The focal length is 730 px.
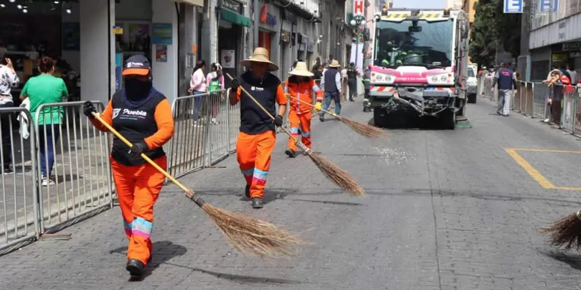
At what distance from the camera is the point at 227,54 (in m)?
27.1

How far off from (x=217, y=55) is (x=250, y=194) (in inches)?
644

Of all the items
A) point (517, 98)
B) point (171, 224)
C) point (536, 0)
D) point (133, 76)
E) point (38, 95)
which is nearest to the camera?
point (133, 76)

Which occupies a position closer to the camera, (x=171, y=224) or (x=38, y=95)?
(x=171, y=224)

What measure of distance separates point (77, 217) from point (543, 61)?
134 ft

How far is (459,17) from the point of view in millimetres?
19250

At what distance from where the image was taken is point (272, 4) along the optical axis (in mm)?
32281

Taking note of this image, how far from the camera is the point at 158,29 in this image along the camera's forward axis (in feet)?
66.1

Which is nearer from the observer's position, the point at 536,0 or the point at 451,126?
the point at 451,126

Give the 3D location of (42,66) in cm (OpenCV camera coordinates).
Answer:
(-326, -103, 961)

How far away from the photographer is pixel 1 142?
20.8 feet

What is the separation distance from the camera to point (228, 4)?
25.2 metres

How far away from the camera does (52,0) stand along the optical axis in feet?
54.0

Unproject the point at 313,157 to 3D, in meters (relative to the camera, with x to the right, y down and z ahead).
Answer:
(0.28, 0.15, 9.05)

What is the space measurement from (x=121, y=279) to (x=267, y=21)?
85.7 feet

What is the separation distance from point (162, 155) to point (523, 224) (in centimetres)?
400

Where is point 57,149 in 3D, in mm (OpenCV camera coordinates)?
(-2410, 43, 7570)

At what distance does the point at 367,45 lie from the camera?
21.8m

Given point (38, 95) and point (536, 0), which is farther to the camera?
point (536, 0)

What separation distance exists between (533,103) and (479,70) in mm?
36310

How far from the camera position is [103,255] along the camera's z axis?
636 centimetres

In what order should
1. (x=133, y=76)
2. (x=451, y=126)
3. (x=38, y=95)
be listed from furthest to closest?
(x=451, y=126) > (x=38, y=95) > (x=133, y=76)

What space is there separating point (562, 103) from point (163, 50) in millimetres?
11265
